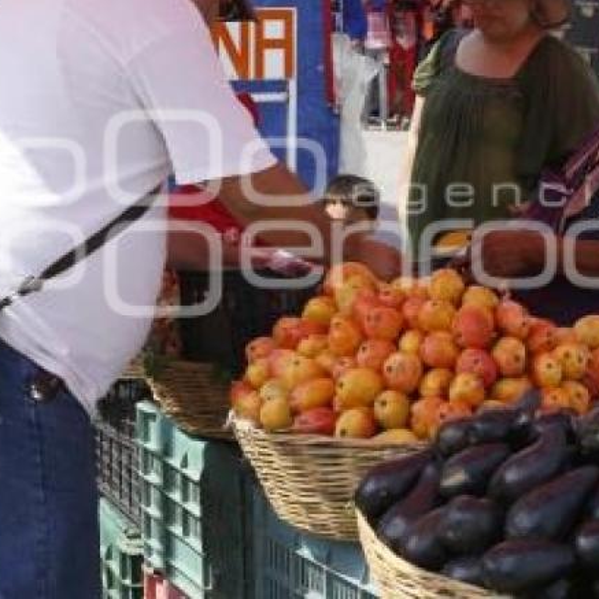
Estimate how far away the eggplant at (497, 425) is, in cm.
217.4
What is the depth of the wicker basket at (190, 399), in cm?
305.9
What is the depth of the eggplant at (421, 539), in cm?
196.2
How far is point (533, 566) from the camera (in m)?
1.86
